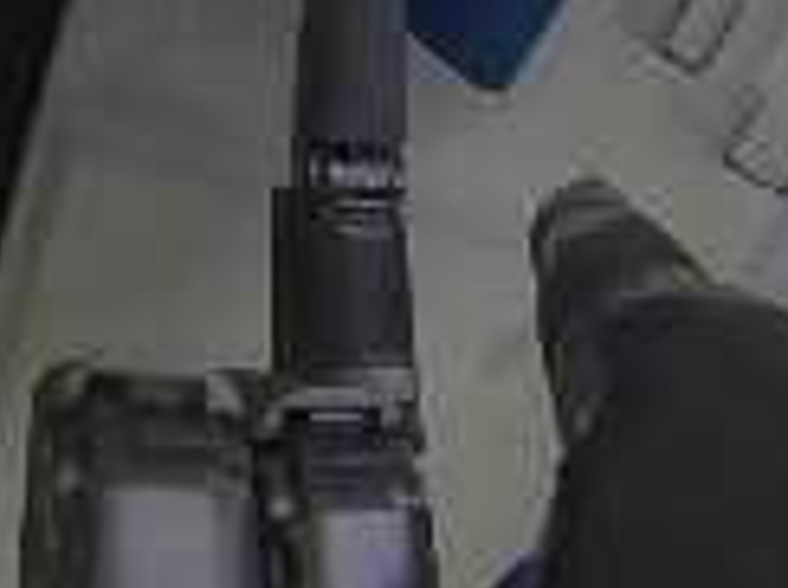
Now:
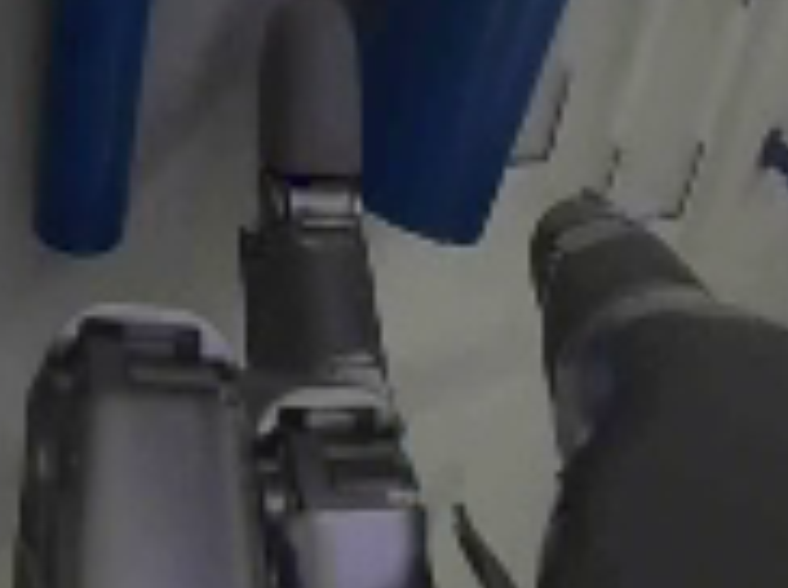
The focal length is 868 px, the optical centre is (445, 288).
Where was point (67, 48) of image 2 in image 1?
out of view
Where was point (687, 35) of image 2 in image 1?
out of view
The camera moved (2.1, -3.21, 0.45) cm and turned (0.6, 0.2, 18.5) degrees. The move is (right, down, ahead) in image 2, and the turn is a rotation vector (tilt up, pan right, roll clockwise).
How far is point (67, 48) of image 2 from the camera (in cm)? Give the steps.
In image 1: out of view, so can't triangulate
Estimated depth ≈ 10.9 cm
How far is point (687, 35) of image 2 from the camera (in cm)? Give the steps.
In image 1: out of view, so can't triangulate
Estimated depth ≈ 19.9 cm
